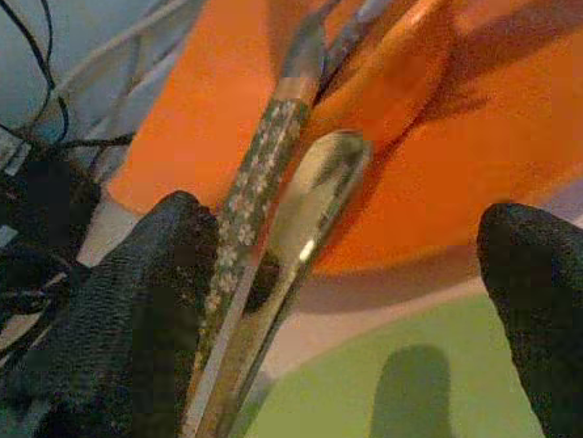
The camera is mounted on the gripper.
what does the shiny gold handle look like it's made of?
it looks like it's made of metal.
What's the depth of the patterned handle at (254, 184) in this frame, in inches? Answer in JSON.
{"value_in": 5.2}
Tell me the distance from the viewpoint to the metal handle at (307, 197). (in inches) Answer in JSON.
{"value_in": 4.3}
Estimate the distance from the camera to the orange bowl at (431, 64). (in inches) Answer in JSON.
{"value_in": 7.0}
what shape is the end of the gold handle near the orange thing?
it's rounded.
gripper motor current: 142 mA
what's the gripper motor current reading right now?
the gripper motor current is 142 mA.
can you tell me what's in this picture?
a gripper with two black fingers is near a flower-patterned handle and a shiny gold one, with orange and green plate-like items behind them and some cables off to the left.
